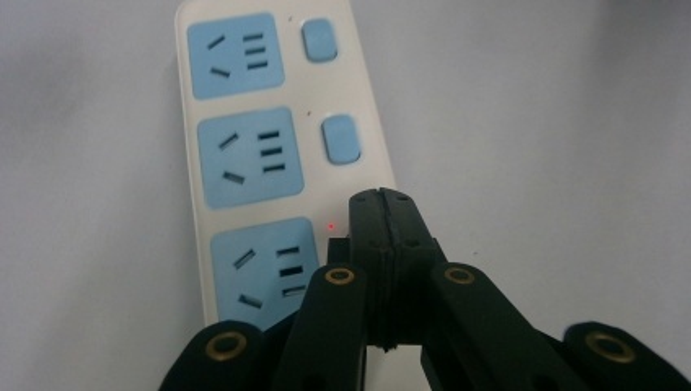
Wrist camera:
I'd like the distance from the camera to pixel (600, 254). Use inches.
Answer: 5.8 inches
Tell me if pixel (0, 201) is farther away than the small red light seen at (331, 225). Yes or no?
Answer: yes
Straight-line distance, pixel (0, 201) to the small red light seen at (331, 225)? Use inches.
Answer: 5.9 inches
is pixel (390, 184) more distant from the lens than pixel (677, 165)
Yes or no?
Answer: no
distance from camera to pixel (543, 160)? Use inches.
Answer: 6.2 inches
